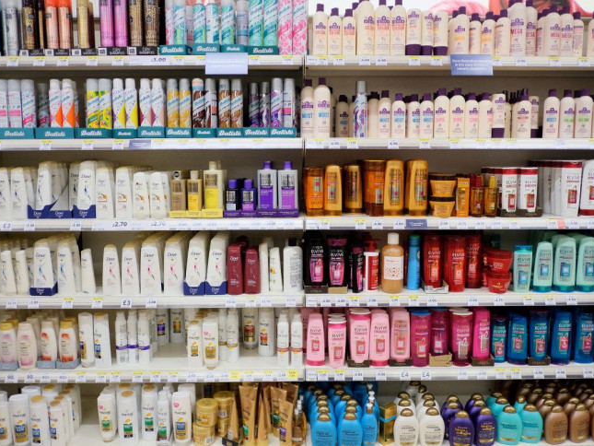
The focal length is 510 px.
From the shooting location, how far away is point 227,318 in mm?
3108

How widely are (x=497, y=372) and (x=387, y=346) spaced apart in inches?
26.4

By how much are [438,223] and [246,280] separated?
117cm

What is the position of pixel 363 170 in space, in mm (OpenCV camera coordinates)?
(403, -316, 3124)

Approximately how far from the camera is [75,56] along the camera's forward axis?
290cm

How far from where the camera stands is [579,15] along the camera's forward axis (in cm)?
299

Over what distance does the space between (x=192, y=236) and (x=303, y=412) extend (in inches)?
51.7

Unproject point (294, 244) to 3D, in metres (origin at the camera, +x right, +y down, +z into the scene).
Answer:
(-0.02, 0.13, 3.06)

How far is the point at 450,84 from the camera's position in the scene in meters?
3.41

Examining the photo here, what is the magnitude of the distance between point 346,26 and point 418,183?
99 cm

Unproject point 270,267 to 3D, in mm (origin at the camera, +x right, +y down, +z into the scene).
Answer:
(-158, 265, 3048)

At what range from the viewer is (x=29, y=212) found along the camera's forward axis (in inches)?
118

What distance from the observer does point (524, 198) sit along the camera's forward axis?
303 centimetres

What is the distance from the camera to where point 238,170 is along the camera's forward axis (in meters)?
3.50

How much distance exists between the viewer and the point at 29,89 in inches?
117

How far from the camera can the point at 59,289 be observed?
3.05m

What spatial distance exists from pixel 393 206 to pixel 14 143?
7.25 feet

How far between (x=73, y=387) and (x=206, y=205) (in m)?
1.39
